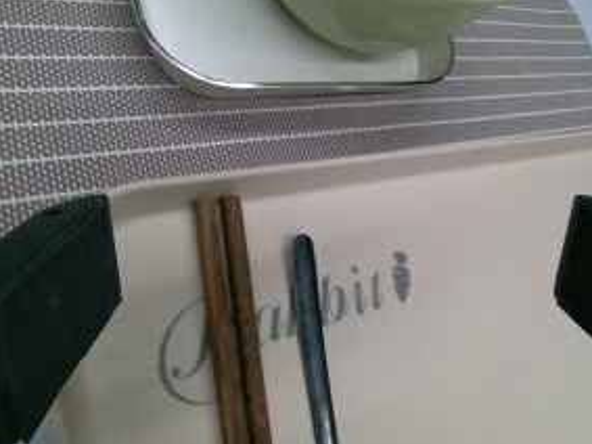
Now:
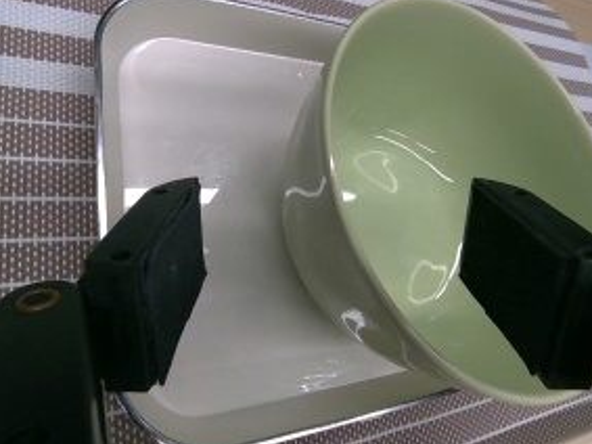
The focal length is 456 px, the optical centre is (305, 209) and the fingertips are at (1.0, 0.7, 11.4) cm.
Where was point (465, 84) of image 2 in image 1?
out of view
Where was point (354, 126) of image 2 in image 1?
out of view
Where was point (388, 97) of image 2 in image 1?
out of view
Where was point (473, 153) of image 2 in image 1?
out of view
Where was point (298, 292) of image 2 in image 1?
[279, 22]
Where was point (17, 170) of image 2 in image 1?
out of view
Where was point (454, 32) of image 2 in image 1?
out of view
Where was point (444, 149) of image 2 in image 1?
out of view
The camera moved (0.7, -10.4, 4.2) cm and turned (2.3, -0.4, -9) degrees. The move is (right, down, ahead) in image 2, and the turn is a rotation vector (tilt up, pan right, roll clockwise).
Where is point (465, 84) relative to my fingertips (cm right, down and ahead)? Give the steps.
Same point in image 1: out of view, so can't triangulate
Depth ≈ 17.0 cm
Right of the camera = (x - centre x) × depth / focal length = (465 - 305) × 17.0 / 456 = 6.0 cm
Down from the camera = (y - centre y) × depth / focal length = (84 - 209) × 17.0 / 456 = -4.7 cm
Offset = (right, down, depth) - fingertips = (6.0, -4.7, 17.0) - (1.0, 0.7, 11.4) = (5.0, -5.4, 5.6) cm
If I closed now, would that point be between the fingertips? no
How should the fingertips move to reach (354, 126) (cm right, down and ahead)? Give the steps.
Same point in image 1: out of view, so can't triangulate
Depth ≈ 18.0 cm
Right of the camera = (x - centre x) × depth / focal length = (354 - 305) × 18.0 / 456 = 1.9 cm
Down from the camera = (y - centre y) × depth / focal length = (126 - 209) × 18.0 / 456 = -3.3 cm
Offset = (right, down, depth) - fingertips = (1.9, -3.3, 18.0) - (1.0, 0.7, 11.4) = (0.9, -4.0, 6.6) cm
If I closed now, would that point be between the fingertips? no
